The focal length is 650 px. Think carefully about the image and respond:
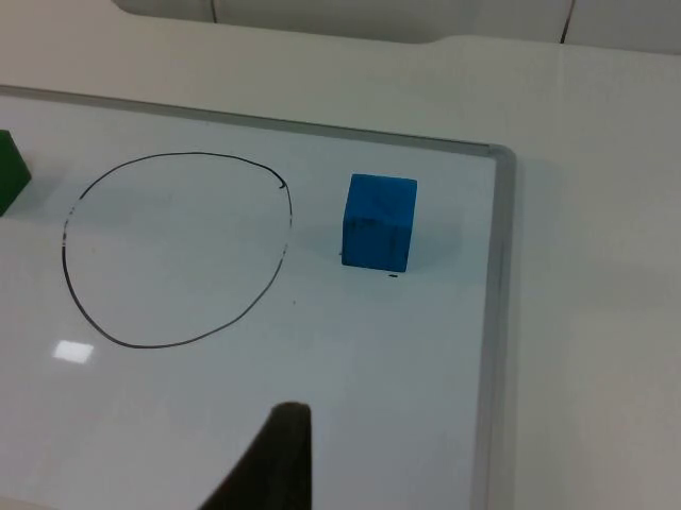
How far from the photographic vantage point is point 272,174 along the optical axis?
556 millimetres

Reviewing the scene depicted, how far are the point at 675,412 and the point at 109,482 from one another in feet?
1.143

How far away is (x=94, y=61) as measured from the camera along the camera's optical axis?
68.2 cm

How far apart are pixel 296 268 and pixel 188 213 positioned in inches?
4.25

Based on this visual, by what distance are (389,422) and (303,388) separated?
6.0 cm

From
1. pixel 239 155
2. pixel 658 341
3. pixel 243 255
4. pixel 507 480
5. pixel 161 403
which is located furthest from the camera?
pixel 239 155

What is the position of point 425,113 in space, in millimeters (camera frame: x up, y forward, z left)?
(154, 620, -82)

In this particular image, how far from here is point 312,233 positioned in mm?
510

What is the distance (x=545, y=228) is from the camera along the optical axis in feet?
1.699

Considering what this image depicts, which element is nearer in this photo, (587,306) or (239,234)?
(587,306)

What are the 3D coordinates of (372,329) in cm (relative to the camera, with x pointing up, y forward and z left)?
(-3.9, 44.9, -2.3)

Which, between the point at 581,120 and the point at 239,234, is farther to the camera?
the point at 581,120

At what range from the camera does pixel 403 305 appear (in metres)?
0.463

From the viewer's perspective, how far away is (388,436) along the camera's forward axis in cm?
39.7

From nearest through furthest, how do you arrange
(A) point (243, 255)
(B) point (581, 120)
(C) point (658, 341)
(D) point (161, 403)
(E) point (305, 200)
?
(D) point (161, 403), (C) point (658, 341), (A) point (243, 255), (E) point (305, 200), (B) point (581, 120)

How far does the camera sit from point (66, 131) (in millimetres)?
597

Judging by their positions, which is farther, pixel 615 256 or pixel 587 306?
pixel 615 256

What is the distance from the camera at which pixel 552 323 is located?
0.458 meters

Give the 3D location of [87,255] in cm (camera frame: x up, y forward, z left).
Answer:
(1.4, 49.7, 19.1)

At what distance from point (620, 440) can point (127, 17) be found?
26.05 inches

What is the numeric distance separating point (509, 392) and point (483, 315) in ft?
0.200

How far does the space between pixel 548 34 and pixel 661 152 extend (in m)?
0.203

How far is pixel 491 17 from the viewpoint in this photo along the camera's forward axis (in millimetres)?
699
